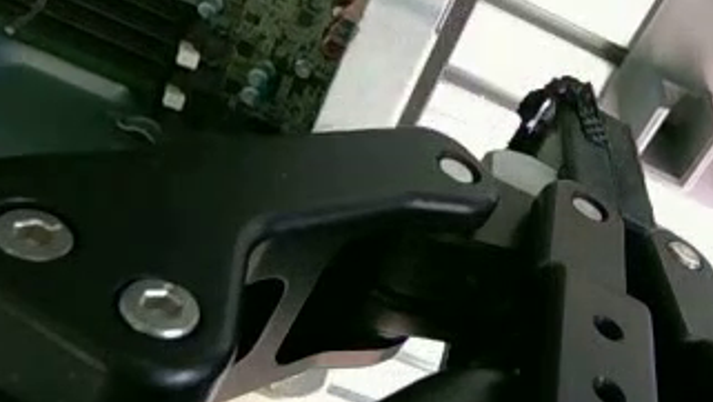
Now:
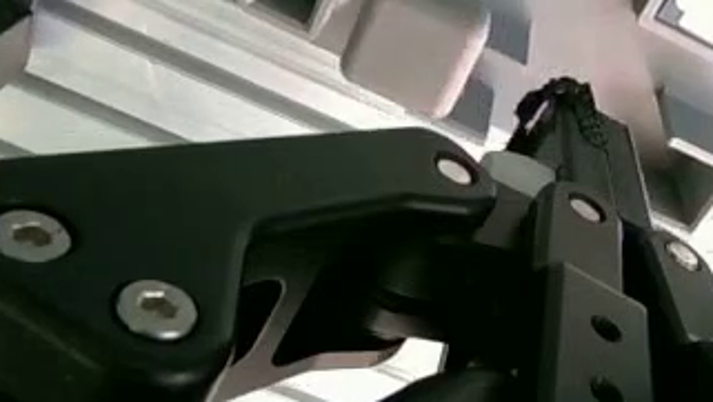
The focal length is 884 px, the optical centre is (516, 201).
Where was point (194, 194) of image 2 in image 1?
on the gripper
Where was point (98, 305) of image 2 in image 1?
on the gripper
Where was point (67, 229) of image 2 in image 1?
on the gripper
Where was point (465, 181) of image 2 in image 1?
on the gripper
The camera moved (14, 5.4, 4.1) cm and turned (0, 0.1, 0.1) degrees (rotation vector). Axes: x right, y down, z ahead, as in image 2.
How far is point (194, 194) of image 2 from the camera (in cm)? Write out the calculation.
In image 1: it moves with the camera, so can't triangulate
Depth ≈ 9.0 cm
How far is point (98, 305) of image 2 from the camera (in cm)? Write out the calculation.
In image 1: it moves with the camera, so can't triangulate
Depth ≈ 7.3 cm
